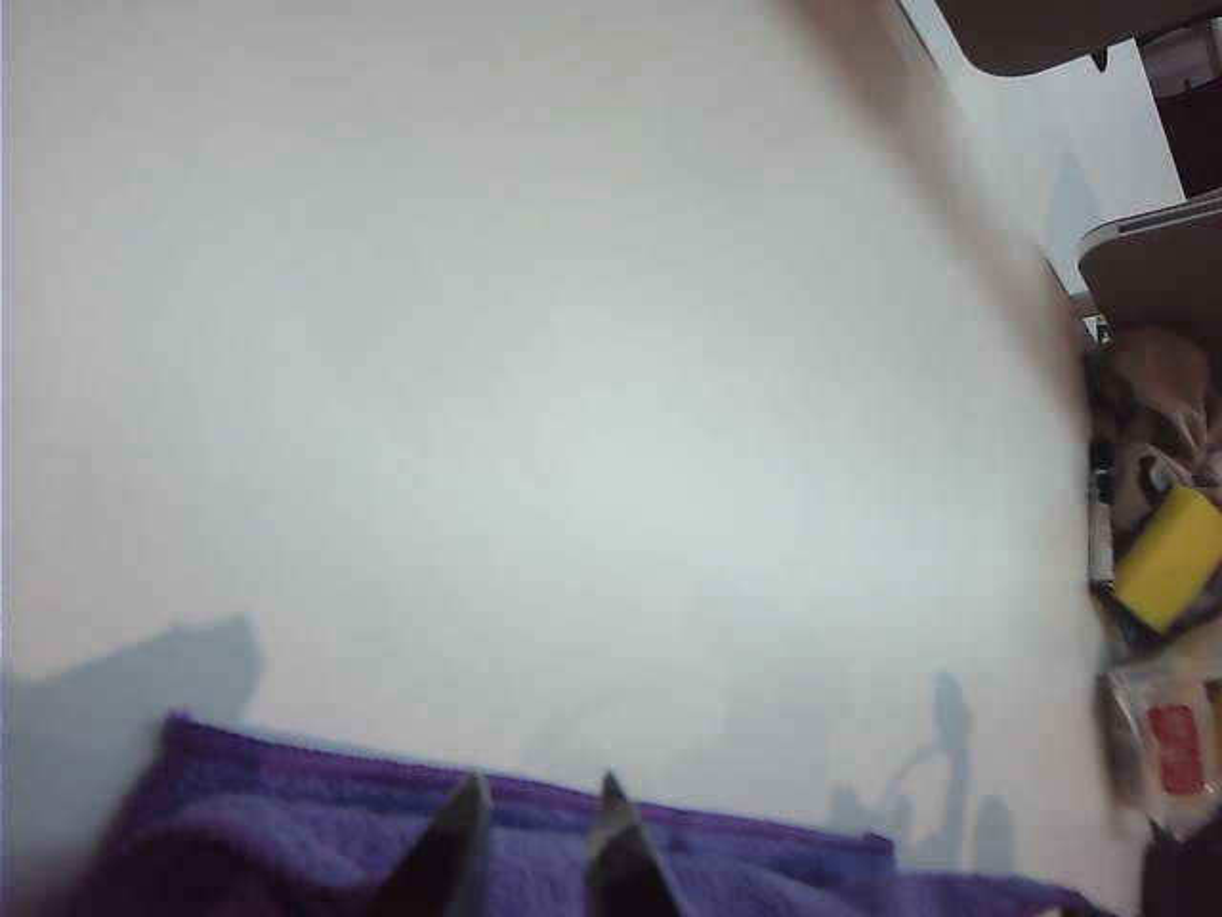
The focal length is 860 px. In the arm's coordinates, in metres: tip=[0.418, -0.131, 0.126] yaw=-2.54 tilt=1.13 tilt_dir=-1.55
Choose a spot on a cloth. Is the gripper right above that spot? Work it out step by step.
Cloth: pixel (239, 826)
Spot straight below the gripper: (173, 787)
Gap right in the image: about 0.008 m
Gap up in the image: about -0.006 m
Image right, in the arm's axes = (cos(yaw), sin(yaw)) = (cos(-2.54), sin(-2.54)) = (-0.824, -0.566)
Image up, in the arm's axes = (-sin(yaw), cos(yaw)) = (0.566, -0.824)
Move = gap right * image right + gap up * image up = 0.008 * (-0.824, -0.566) + (-0.006) * (0.566, -0.824) = (-0.010, 0.000) m
New position = tip + move = (0.418, -0.131) + (-0.010, 0.000) = (0.408, -0.131) m
Length of the move = sqrt((-0.010)^2 + 0.000^2) = 0.010 m
Lined up (within 0.02 m)? 0.010 < 0.02, so yes
